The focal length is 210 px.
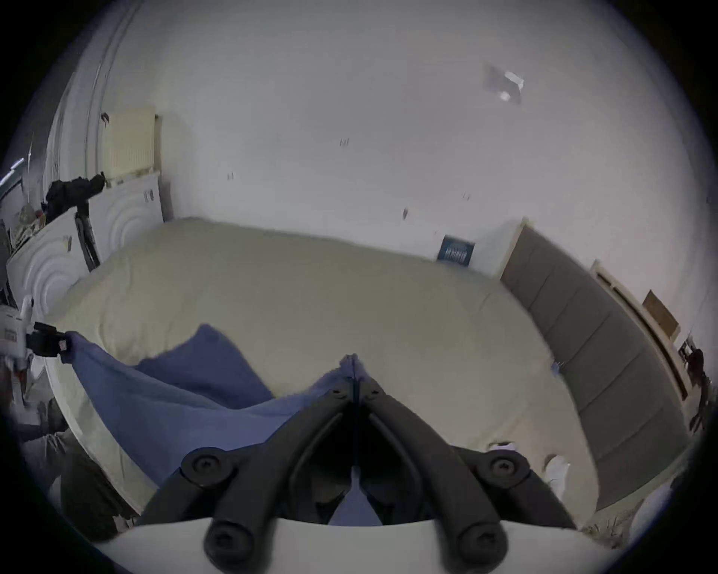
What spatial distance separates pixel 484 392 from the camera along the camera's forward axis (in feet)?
1.342

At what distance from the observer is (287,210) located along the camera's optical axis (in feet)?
3.352

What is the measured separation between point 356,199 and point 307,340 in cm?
73.3

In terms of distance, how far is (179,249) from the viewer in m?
0.717

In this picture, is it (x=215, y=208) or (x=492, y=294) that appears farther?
(x=215, y=208)

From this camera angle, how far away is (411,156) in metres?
0.820

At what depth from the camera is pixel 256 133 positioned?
81.5cm

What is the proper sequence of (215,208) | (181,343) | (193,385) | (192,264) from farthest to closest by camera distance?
(215,208) → (192,264) → (181,343) → (193,385)

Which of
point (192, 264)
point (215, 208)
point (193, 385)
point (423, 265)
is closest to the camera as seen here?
point (193, 385)

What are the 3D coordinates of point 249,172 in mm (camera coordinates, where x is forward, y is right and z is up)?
(931, -587, 614)

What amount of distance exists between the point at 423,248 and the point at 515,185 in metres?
0.599

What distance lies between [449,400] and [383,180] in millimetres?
897

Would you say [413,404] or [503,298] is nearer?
[413,404]

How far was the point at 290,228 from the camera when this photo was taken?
1.071 m

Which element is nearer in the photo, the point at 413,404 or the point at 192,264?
the point at 413,404

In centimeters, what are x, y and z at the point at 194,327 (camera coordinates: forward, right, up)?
(42.7, -41.6, -10.2)

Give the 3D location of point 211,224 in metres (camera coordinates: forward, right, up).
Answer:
(1.005, -0.854, 0.362)

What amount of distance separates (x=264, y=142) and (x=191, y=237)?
607mm

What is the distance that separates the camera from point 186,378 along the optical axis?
0.317m

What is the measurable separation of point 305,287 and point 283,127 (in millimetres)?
810

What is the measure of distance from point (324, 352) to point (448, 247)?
84.8 centimetres

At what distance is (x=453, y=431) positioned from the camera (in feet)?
1.092

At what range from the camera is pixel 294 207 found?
101.0cm
